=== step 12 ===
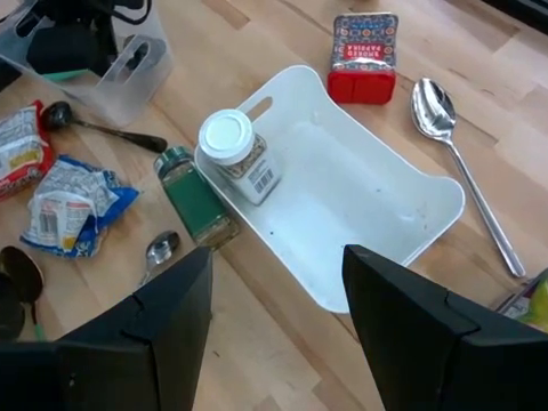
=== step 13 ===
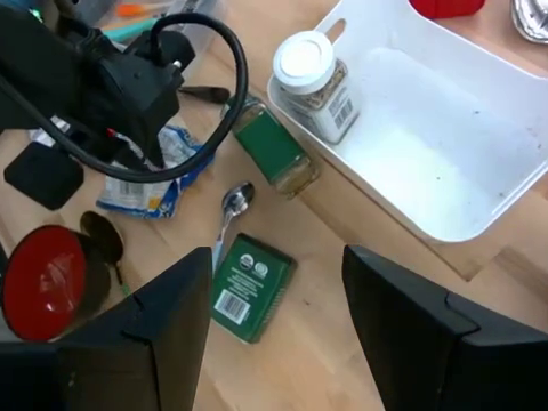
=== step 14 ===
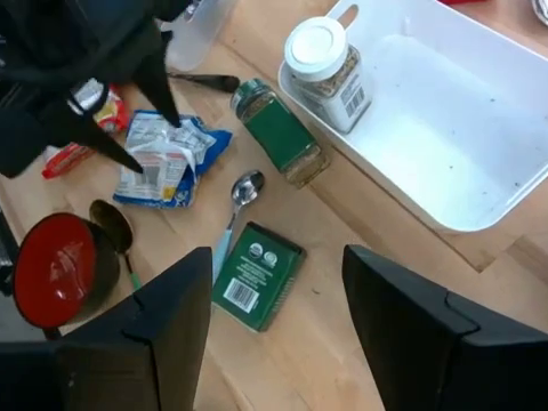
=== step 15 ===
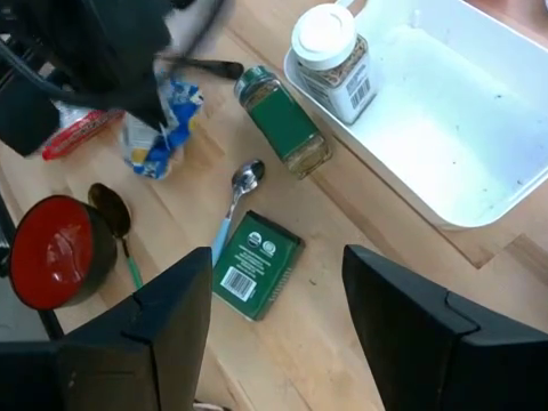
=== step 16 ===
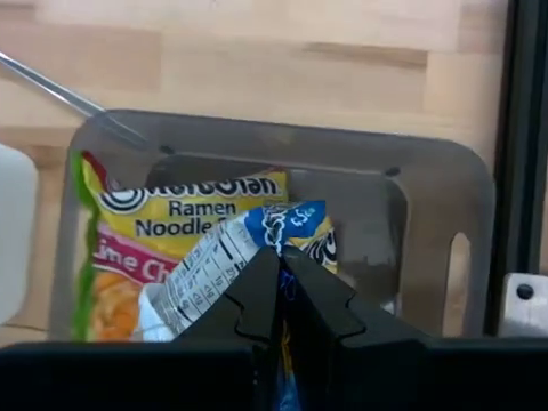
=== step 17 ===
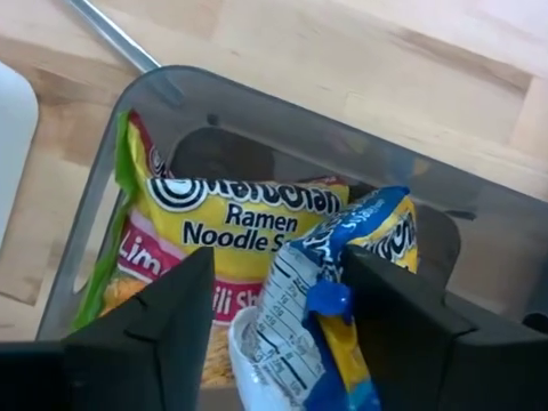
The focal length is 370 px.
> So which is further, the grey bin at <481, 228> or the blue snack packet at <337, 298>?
It would be the grey bin.
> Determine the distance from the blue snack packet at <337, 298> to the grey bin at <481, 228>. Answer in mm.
Roughly 157 millimeters in a straight line.
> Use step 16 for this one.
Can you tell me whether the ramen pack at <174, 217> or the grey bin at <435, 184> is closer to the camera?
The ramen pack is closer.
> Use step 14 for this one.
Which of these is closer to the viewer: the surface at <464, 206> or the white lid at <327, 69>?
The white lid at <327, 69>, it seems.
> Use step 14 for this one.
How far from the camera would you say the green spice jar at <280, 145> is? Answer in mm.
Depth: 331 millimeters.
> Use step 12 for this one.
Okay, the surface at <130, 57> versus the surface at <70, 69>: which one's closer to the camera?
Closer: the surface at <70, 69>
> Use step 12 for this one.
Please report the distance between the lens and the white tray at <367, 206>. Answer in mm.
I'd estimate 368 millimeters.
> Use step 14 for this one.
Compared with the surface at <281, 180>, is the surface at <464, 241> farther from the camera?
no
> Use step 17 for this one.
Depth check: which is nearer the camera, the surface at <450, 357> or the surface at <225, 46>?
The closer one is the surface at <450, 357>.
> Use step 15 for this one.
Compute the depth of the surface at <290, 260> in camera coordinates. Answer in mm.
Its depth is about 319 millimeters.
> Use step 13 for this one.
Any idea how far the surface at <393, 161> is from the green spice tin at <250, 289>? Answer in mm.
They're about 169 millimeters apart.
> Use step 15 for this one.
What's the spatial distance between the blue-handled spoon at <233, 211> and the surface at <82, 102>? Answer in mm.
It comes to 163 millimeters.
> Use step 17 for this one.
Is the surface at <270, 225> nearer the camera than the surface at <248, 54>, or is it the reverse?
The surface at <270, 225> is closest.
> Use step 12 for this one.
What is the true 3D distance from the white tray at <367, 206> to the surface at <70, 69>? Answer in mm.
About 312 millimeters.
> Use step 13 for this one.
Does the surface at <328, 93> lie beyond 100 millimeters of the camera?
yes
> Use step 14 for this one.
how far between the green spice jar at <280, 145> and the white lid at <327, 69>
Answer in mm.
Best guess: 89 millimeters.
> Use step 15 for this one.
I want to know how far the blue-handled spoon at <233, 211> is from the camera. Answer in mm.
It's 360 millimeters away.
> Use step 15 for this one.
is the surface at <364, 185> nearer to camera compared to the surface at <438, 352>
no
